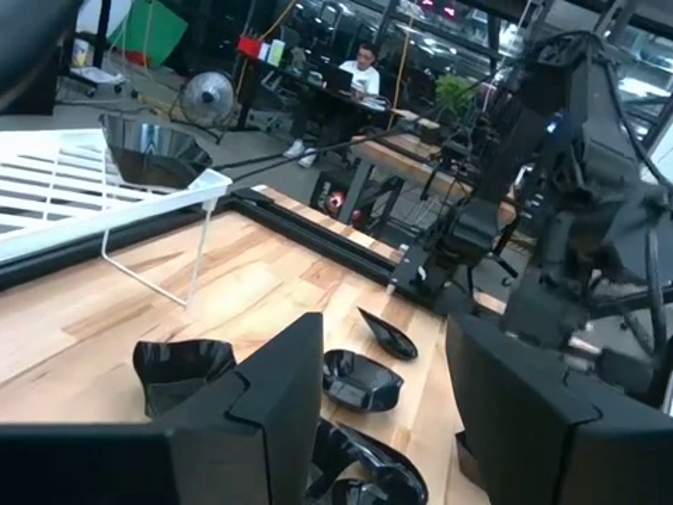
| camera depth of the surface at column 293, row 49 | 4.21 metres. |
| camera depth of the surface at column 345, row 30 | 4.02 metres. |
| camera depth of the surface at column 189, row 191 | 0.41 metres. |
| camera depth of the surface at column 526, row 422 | 0.07 metres. |
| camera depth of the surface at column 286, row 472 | 0.07 metres. |
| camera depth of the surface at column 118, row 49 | 4.94 metres. |
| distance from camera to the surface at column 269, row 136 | 4.86 metres. |
